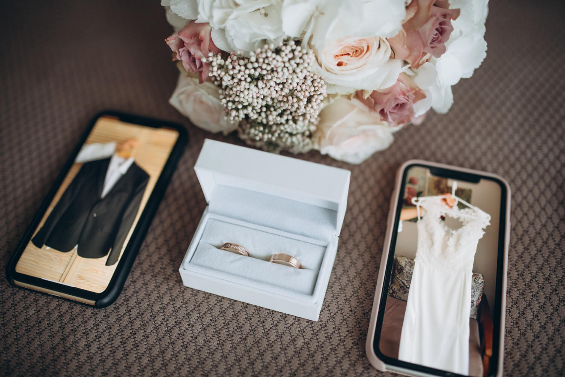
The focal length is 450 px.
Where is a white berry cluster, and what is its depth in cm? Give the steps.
Pixel: (271, 95)
Edge pixels: (209, 54), (313, 131)
Size in the image = √((313 − 209)² + (131 − 54)²) = 129 px
True size ≈ 8.5 cm
Depth = focal length × true size ÷ size in the image = 450 × 8.5 ÷ 129 = 29.7 cm
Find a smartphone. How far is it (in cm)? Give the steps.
Pixel: (98, 209)
Edge pixels: (47, 292), (155, 119)
Size in the image = √((155 − 47)² + (292 − 119)²) = 204 px
True size ≈ 16.1 cm
Depth = focal length × true size ÷ size in the image = 450 × 16.1 ÷ 204 = 35.5 cm
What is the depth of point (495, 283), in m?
0.32
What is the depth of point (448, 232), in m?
0.34
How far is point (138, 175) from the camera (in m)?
0.37
